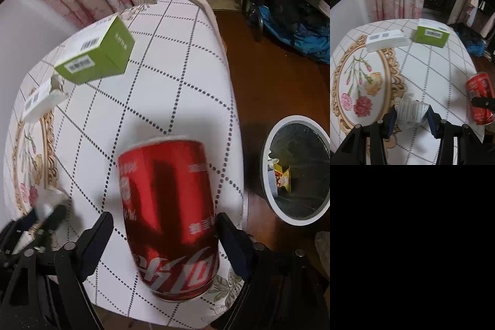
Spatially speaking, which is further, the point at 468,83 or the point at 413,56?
the point at 413,56

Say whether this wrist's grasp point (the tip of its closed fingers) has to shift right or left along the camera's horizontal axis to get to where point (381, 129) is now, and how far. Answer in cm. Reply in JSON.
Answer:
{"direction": "left", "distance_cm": 2.9}

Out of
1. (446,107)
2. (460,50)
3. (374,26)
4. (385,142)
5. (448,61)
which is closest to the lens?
(385,142)

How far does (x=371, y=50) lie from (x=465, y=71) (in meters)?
0.26

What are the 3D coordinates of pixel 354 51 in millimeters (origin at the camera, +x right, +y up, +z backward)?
(-183, 102, -184)

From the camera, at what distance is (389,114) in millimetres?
87

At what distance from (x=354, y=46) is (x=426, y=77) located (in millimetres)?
264

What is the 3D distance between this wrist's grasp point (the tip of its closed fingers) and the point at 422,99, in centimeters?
2.7

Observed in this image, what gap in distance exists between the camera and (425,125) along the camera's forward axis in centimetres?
12.5

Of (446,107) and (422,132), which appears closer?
(422,132)

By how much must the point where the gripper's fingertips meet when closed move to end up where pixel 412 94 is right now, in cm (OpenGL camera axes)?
(0.1, 2.0, -1.4)

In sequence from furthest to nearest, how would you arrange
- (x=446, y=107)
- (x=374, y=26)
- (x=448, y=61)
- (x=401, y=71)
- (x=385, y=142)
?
1. (x=374, y=26)
2. (x=448, y=61)
3. (x=401, y=71)
4. (x=446, y=107)
5. (x=385, y=142)

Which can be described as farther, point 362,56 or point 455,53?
point 455,53

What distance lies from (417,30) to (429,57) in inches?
3.04

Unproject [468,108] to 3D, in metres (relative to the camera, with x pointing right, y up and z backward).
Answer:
(0.132, -0.058, -0.142)

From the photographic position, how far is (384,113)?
0.421 feet

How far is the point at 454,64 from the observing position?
0.18 m

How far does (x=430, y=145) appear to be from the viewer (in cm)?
10.9

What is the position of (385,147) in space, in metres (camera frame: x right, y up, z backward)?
(-0.051, -0.121, -0.101)

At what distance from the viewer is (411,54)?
0.18m

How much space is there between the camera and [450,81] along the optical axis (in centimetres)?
16.4

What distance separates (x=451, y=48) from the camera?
0.21 m

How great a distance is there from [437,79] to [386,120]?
12.8 cm

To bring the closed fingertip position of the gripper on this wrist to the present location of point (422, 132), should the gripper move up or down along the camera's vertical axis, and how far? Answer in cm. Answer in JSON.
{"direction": "down", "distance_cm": 4.8}

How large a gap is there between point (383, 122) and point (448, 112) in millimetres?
125

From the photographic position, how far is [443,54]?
0.640ft

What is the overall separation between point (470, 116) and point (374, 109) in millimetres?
212
